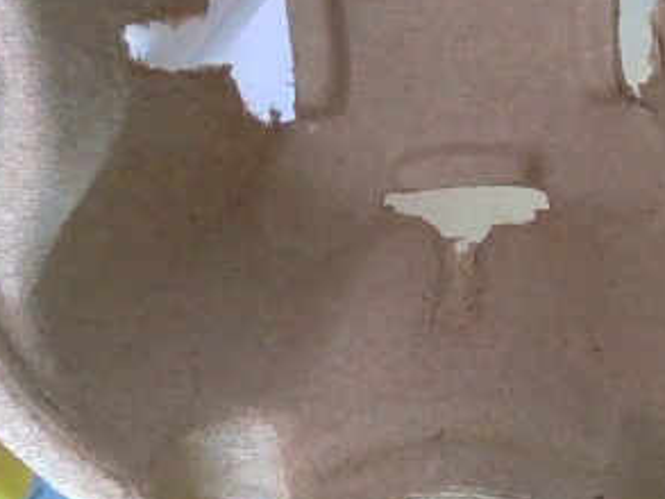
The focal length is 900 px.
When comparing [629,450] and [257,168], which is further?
[257,168]

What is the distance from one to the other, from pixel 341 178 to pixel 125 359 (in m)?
0.03

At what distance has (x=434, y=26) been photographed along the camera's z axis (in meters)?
0.11

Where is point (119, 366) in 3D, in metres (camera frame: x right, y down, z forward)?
(-0.023, 0.013, 0.100)

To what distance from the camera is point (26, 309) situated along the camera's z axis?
92 mm

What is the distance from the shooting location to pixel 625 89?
0.10m

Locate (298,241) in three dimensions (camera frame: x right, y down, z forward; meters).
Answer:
(-0.004, -0.001, 0.113)

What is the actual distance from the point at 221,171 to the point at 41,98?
0.03 m

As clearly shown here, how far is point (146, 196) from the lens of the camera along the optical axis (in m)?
0.10

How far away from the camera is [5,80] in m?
0.09

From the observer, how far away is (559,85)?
10.3 cm

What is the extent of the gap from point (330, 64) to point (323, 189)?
1.5cm

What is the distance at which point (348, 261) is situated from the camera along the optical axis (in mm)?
110

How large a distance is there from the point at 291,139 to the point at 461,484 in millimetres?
49

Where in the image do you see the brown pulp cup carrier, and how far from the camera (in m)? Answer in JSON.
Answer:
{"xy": [459, 125], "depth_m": 0.107}

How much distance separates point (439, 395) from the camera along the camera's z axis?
0.09 m
